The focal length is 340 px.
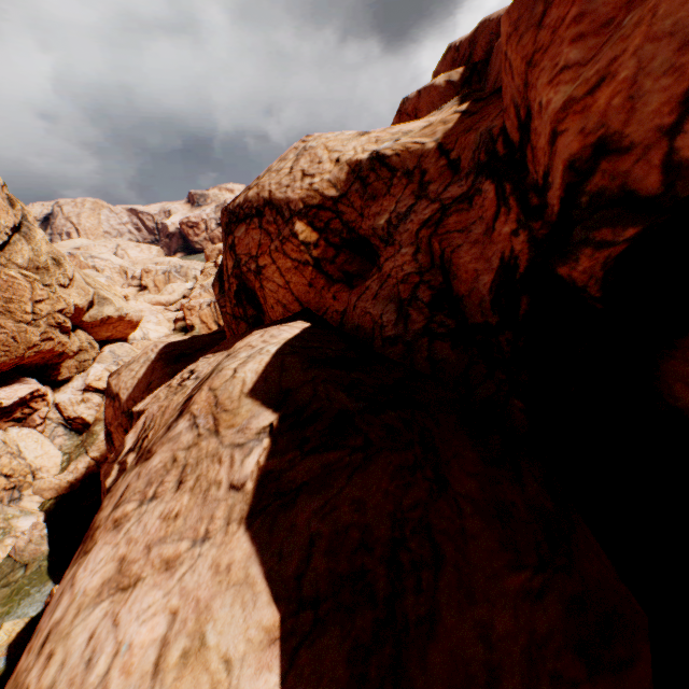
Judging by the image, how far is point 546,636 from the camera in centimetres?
358

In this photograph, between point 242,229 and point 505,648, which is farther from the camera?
point 242,229

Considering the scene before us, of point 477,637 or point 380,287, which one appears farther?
point 380,287

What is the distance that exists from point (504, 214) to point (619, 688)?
701 centimetres

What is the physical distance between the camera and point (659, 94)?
412 cm

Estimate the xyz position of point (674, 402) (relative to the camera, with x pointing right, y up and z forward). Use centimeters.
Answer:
(572, -100, 598)

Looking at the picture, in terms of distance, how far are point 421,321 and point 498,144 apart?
4.07 m

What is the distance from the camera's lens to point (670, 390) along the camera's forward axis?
19.6 feet

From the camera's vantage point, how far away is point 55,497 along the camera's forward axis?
100 feet

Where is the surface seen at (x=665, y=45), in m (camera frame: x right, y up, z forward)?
(3.66, 3.41, 3.93)

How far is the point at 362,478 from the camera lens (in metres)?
5.29

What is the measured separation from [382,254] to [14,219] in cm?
4162

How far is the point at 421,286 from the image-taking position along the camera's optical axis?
8.95 metres

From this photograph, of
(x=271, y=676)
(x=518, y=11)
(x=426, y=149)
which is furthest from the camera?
(x=426, y=149)

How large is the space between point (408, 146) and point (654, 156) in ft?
22.1

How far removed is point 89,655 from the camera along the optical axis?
15.5 ft

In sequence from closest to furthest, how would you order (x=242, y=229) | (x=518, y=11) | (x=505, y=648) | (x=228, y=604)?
(x=505, y=648) → (x=228, y=604) → (x=518, y=11) → (x=242, y=229)

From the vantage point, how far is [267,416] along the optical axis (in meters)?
6.87

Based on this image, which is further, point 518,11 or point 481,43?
point 481,43

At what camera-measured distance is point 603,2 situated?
14.7ft

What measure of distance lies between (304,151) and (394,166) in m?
4.80

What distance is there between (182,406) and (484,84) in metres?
16.5

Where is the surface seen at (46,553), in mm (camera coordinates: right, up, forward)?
(-21534, -15148, 24922)
